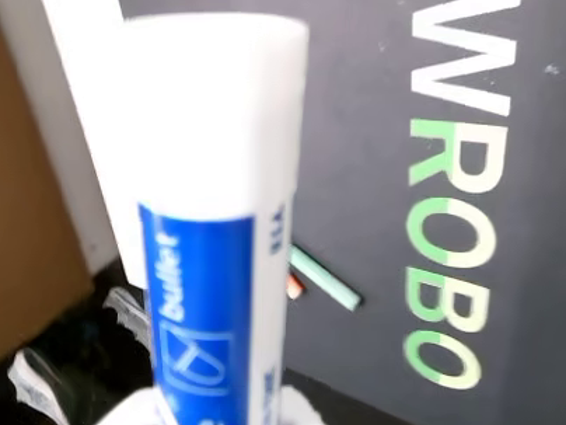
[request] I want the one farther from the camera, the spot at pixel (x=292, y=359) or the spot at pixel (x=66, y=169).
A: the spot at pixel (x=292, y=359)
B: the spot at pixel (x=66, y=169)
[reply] B
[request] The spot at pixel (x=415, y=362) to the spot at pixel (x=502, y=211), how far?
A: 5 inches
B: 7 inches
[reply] A
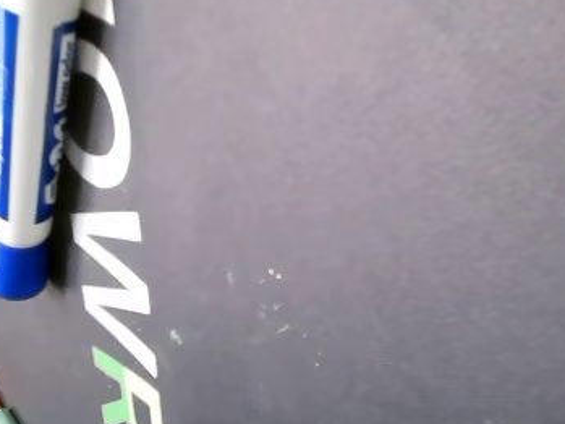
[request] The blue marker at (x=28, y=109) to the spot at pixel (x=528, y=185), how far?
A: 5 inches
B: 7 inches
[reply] A
